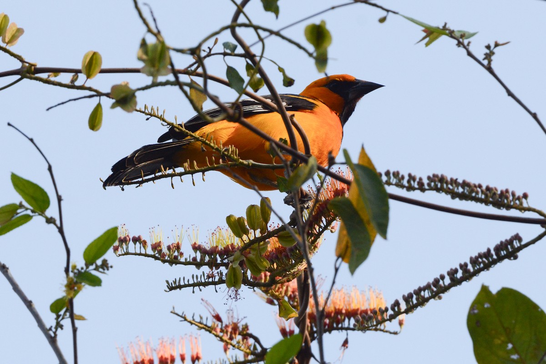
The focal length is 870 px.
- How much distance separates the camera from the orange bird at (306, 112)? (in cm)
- roughly 65.1 centimetres
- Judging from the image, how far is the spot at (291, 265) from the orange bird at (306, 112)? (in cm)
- roughly 20.4 centimetres
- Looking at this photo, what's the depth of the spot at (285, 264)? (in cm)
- roughly 47.5 centimetres
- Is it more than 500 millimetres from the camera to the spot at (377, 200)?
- no
